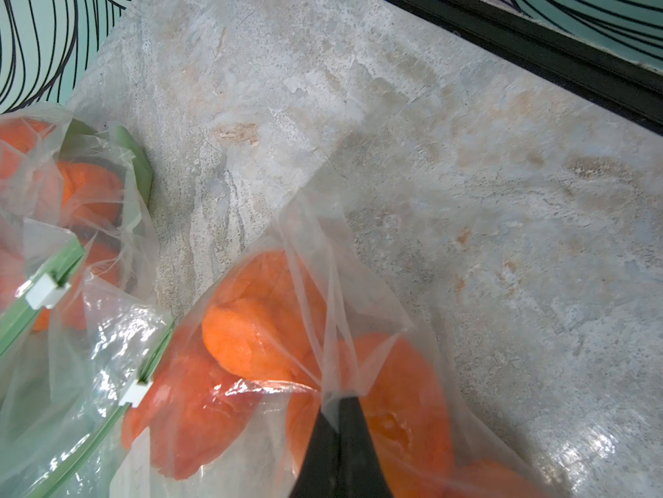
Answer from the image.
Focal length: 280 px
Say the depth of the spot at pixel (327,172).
The distance from the camera to the spot at pixel (327,172) is 205 mm.
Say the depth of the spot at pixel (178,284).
The distance from the camera to the spot at pixel (178,284) is 236 mm.
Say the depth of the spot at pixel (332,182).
The distance from the camera to the spot at pixel (332,182) is 201 mm.
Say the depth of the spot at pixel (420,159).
The distance from the camera to the spot at pixel (420,159) is 181 mm.
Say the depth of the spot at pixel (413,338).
The distance from the camera to the spot at pixel (413,338) is 161 mm.
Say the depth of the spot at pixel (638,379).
The distance from the camera to the spot at pixel (638,379) is 126 mm.
